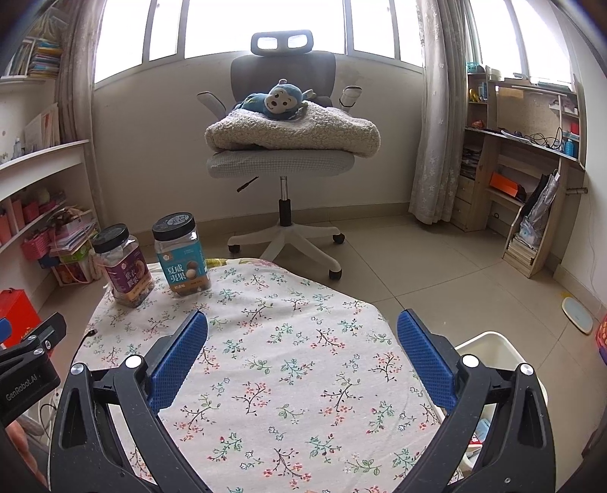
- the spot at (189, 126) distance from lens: 1023 mm.
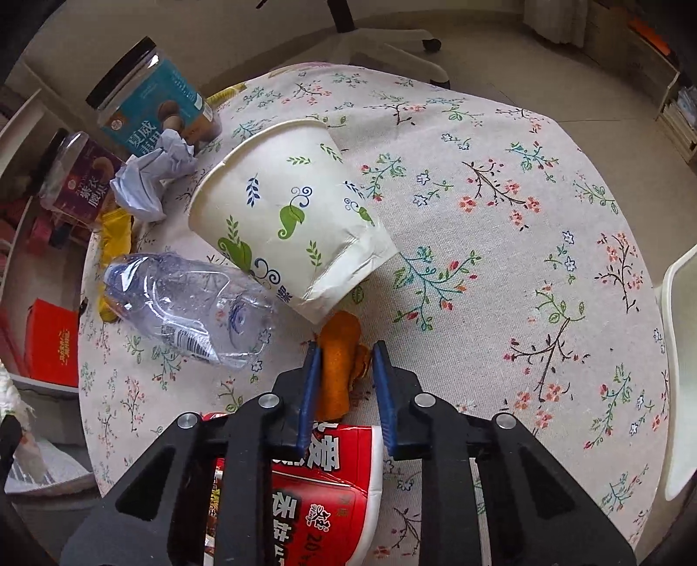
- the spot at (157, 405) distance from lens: 163 mm.
